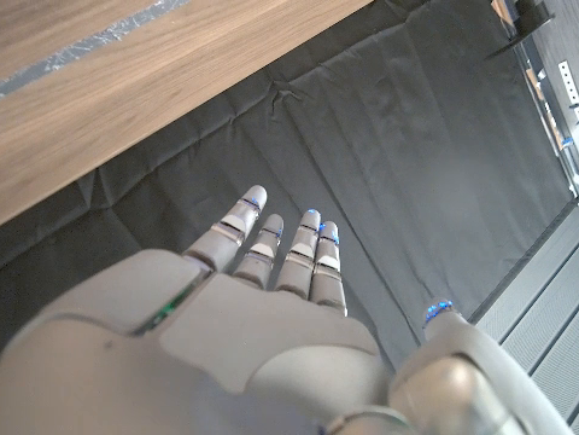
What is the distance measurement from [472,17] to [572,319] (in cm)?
142.6

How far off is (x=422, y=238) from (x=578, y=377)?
1134mm

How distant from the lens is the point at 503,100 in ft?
2.568

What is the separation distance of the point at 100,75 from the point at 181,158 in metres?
0.225

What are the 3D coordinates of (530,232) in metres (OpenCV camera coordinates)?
(0.770, 0.045, 0.803)

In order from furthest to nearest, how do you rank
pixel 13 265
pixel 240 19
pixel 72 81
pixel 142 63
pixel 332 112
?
pixel 332 112
pixel 13 265
pixel 240 19
pixel 142 63
pixel 72 81

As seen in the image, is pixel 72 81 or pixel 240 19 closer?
pixel 72 81

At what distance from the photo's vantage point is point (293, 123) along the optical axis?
616 mm

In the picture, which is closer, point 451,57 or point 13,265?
point 13,265

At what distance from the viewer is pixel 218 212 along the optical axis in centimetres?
57.3

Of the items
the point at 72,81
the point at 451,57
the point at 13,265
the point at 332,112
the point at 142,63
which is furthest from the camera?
the point at 451,57

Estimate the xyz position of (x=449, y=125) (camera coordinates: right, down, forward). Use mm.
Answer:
(449, -238, 730)

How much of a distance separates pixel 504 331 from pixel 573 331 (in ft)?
0.911

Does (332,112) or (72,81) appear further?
(332,112)

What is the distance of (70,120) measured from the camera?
1.219 ft

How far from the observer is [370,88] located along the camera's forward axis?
0.671m

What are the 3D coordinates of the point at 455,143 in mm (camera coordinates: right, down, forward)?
(470, -193, 733)

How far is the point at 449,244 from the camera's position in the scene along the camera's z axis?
2.381 ft

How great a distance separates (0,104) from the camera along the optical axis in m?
0.289

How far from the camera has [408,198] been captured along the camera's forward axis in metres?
0.694

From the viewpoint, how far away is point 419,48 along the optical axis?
70.9 cm

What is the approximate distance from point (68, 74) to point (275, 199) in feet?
1.222

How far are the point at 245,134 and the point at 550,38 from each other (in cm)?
208.1
